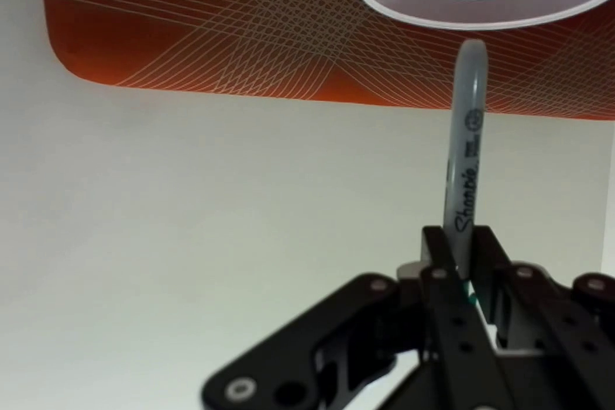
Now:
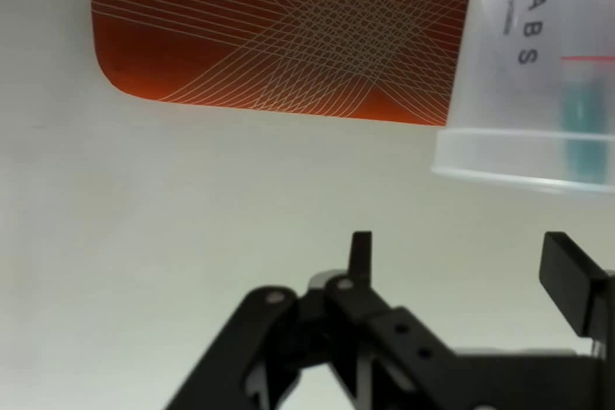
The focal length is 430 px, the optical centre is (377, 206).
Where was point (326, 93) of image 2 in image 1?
[287, 74]
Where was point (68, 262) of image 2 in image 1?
[25, 257]
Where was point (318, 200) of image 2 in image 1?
[285, 186]
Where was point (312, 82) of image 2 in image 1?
[272, 63]
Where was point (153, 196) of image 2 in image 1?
[114, 185]
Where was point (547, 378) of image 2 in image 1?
on the gripper
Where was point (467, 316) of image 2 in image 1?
hidden
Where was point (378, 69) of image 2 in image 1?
[338, 48]
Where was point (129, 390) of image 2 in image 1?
[94, 390]
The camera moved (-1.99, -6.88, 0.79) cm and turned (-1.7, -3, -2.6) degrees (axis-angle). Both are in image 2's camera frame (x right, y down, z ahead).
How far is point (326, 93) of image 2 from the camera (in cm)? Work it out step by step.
In image 1: (287, 74)
Lens distortion: small
Corrected for the turn = (287, 74) rotated by (1.7, 3, 2.6) degrees = (316, 58)
Shift in y = 58 - 93 = -35 px
Pixels from centre = 58 - 206 = -148 px
Depth = (focal length * move down - pixels from centre * move ahead) / shift = (430 * (-6.88) - (-148) * 0.79) / (-35) = (-2958.4 - (-116.92)) / (-35) = -2841.48 / (-35) = 81.2 cm
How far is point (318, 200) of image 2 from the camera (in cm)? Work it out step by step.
In image 1: (285, 186)
Lens distortion: small
Corrected for the turn = (285, 186) rotated by (1.7, 3, 2.6) degrees = (309, 170)
Shift in y = 170 - 200 = -30 px
Pixels from centre = 170 - 206 = -36 px
Depth = (focal length * move down - pixels from centre * move ahead) / shift = (430 * (-6.88) - (-36) * 0.79) / (-30) = (-2958.4 - (-28.44)) / (-30) = -2929.96 / (-30) = 97.7 cm
